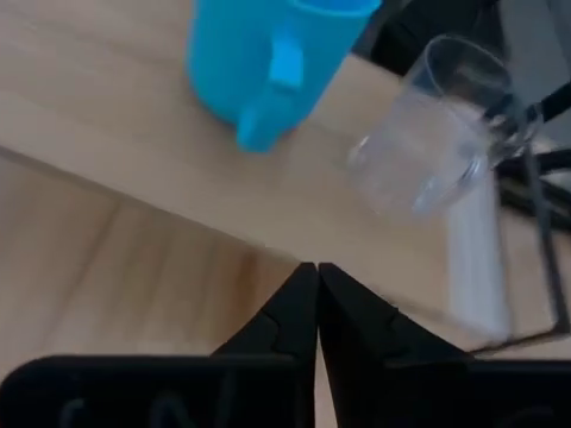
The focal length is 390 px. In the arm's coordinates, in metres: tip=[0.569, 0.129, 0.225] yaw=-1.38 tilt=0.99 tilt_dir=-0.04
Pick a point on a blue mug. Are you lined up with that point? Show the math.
Blue mug: at (267, 54)
Spot straight below the gripper: (250, 357)
Gap right in the image ≈ -0.020 m (measured in the arm's xy plane; from this camera angle, the point appears right of the landing spot)
Gap up in the image ≈ 0.110 m
Image right, in the arm's axes = (cos(yaw), sin(yaw)) = (cos(-1.38), sin(-1.38)) = (0.190, -0.982)
Image up, in the arm's axes = (-sin(yaw), cos(yaw)) = (0.982, 0.190)
Move = gap right × image right + gap up × image up = -0.020 × (0.190, -0.982) + 0.110 × (0.982, 0.190) = (0.104, 0.041) m
Target = tip + move = (0.569, 0.129) + (0.104, 0.041) = (0.673, 0.170) m
Length of the move = √(0.104² + 0.041²) = 0.112 m
Lined up (within 0.02 m)? 0.112 ≥ 0.02, so no
